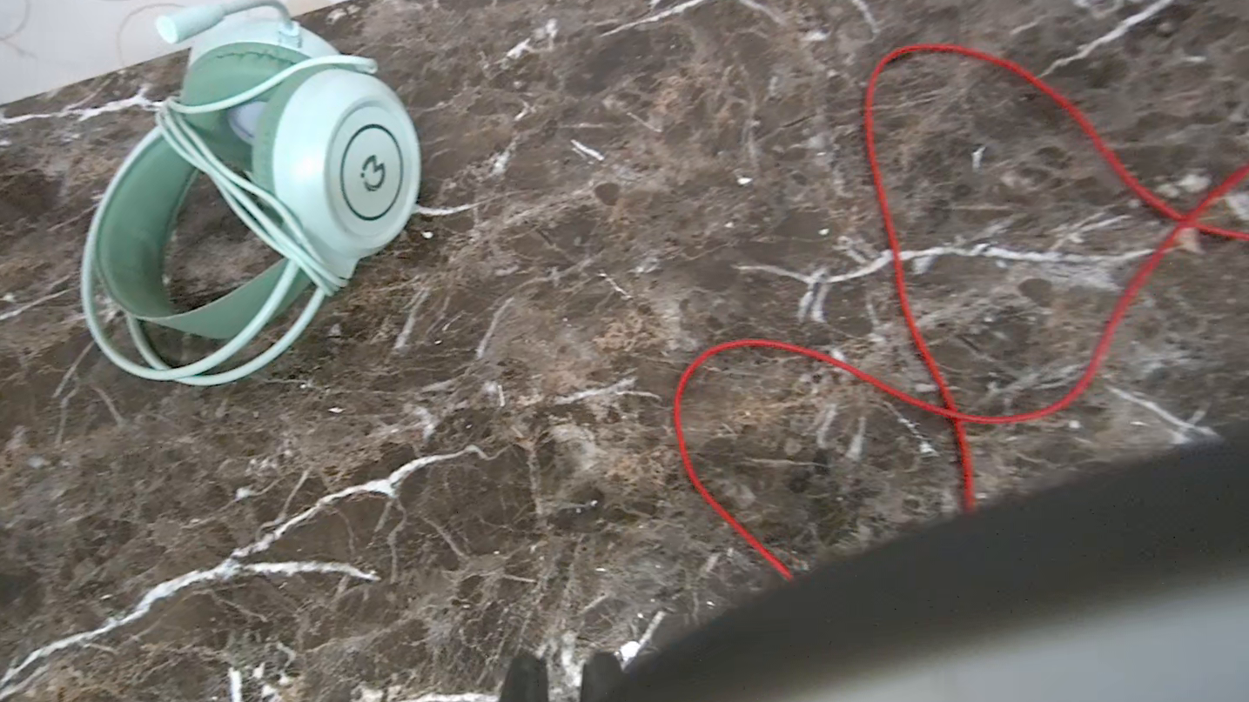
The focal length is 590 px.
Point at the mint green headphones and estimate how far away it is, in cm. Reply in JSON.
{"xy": [285, 122], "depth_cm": 30.6}
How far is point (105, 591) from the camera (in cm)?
34.3
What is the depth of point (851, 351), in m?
0.325
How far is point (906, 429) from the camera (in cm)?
30.8
